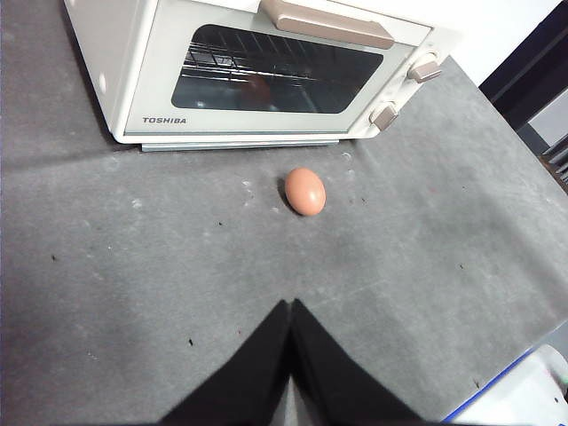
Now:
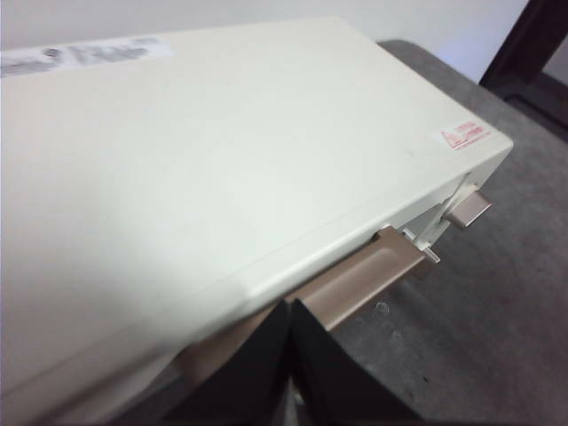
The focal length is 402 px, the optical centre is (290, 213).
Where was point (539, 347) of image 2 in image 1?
[445, 219]
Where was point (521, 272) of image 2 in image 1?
[449, 181]
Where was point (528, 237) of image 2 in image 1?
[463, 167]
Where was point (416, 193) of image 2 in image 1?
[398, 12]
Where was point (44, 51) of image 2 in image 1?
out of view
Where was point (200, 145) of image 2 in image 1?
out of view
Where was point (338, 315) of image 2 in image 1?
[341, 30]
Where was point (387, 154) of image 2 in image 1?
out of view
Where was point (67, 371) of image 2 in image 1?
out of view
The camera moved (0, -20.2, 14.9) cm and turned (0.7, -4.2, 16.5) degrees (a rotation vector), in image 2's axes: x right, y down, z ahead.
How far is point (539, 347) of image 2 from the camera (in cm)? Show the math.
In image 1: (445, 219)
Lens distortion: small
Corrected for the turn = (445, 219) rotated by (-0.7, 4.2, -16.5) degrees = (475, 174)
Disparity in y = 174 − 347 = -173 px
Pixels from centre = 174 − 213 = -39 px
Depth = (focal length × move down − pixels from centre × move ahead) / disparity = (402 × (-20.2) − (-39) × 14.9) / (-173) = (-8120.4 − (-581.1)) / (-173) = -7539.3 / (-173) = 43.6 cm
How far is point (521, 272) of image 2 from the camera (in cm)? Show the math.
In image 1: (449, 181)
Lens distortion: small
Corrected for the turn = (449, 181) rotated by (-0.7, 4.2, -16.5) degrees = (468, 136)
Disparity in y = 136 − 272 = -136 px
Pixels from centre = 136 − 213 = -77 px
Depth = (focal length × move down − pixels from centre × move ahead) / disparity = (402 × (-20.2) − (-77) × 14.9) / (-136) = (-8120.4 − (-1147.3)) / (-136) = -6973.1 / (-136) = 51.3 cm
